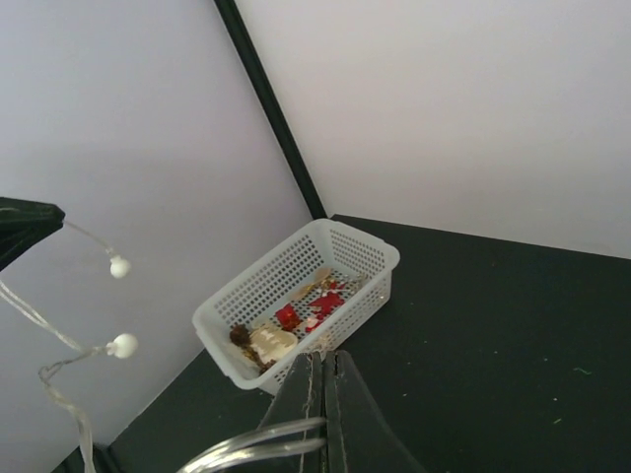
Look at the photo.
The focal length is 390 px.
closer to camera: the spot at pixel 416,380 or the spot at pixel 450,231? The spot at pixel 416,380.
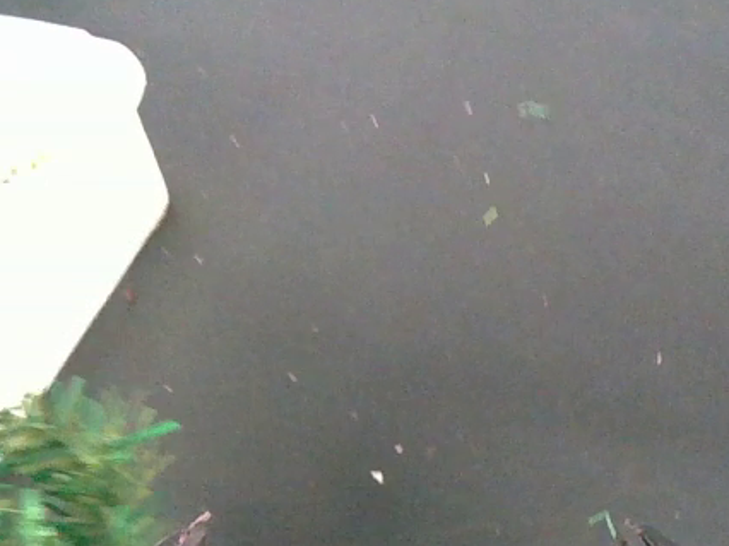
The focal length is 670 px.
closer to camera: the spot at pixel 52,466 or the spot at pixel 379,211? The spot at pixel 52,466.
